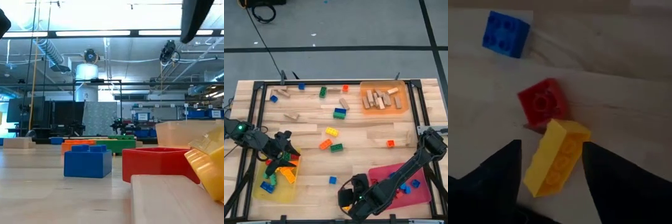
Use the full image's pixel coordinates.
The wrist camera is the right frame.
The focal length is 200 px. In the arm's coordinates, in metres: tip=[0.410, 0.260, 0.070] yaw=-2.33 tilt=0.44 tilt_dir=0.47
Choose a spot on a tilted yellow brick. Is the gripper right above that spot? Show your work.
Tilted yellow brick: at (555, 157)
Going straight down, the gripper lands at: (582, 117)
Offset right in the picture ≈ -0.013 m
Offset up in the picture ≈ -0.026 m
Picture right, in the arm's axes = (cos(yaw), sin(yaw)) = (cos(-2.33), sin(-2.33)) = (-0.688, -0.725)
Picture up, in the arm's axes = (-sin(yaw), cos(yaw)) = (0.725, -0.688)
Move = offset right × picture right + offset up × picture up = -0.013 × (-0.688, -0.725) + (-0.026) × (0.725, -0.688) = (-0.010, 0.027) m
New position = tip + move = (0.410, 0.260) + (-0.010, 0.027) = (0.400, 0.287) m
Distance to move = √((-0.010)² + 0.027²) = 0.029 m
Lined up (within 0.02 m)? 0.029 ≥ 0.02, so no
